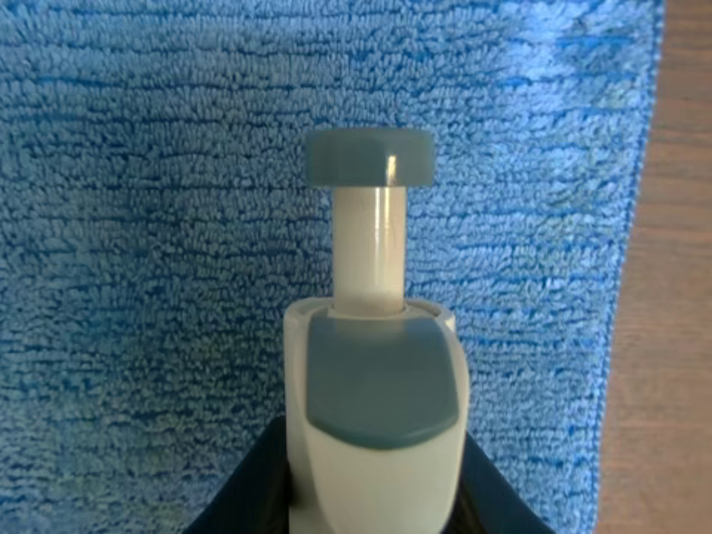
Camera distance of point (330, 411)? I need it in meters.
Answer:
0.064 m
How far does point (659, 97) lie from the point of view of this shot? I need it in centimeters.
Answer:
11.6 cm
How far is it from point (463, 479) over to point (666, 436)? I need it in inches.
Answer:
3.6 in
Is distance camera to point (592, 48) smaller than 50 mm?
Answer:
no
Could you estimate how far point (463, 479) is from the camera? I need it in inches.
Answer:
2.6 in
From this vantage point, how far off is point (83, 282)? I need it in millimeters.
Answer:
107 mm
